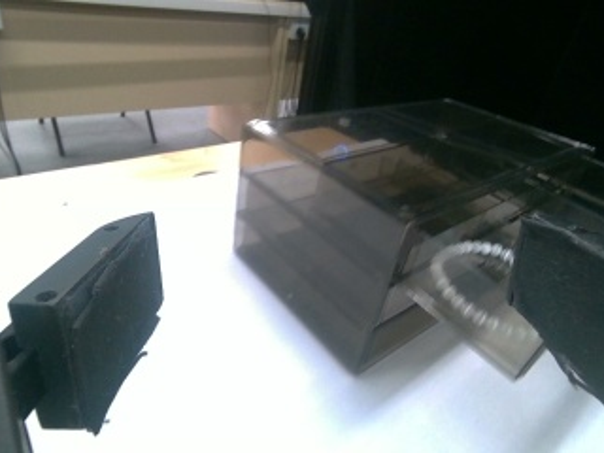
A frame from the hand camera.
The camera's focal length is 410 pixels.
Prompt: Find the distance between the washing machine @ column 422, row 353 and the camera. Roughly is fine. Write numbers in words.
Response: Not in the image

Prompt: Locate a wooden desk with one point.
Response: column 110, row 57

